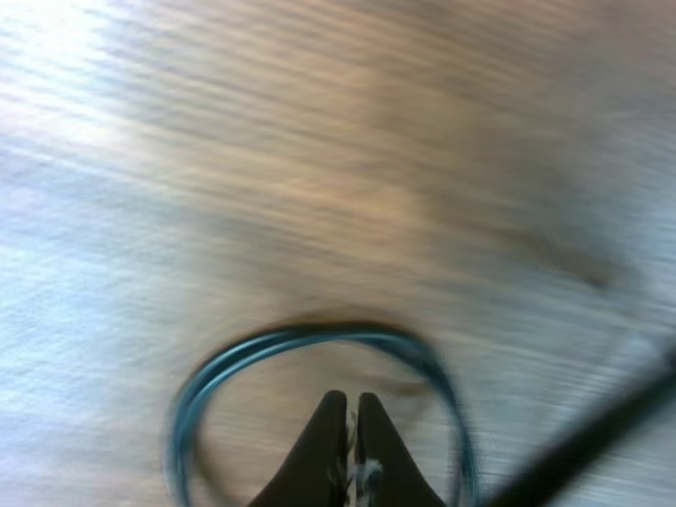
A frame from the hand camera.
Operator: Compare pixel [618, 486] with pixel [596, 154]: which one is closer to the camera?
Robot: Pixel [596, 154], by the look of it.
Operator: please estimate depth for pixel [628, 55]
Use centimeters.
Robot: It's about 9.9 cm away.
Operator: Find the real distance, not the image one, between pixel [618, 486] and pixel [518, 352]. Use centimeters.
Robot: Around 7.0 cm, point to point.
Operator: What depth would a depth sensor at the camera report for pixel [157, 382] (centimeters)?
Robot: It's roughly 12.3 cm from the lens.
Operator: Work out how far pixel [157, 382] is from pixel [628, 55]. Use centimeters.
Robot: Roughly 14.0 cm in a straight line.
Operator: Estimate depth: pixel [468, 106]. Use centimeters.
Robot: About 10.1 cm.
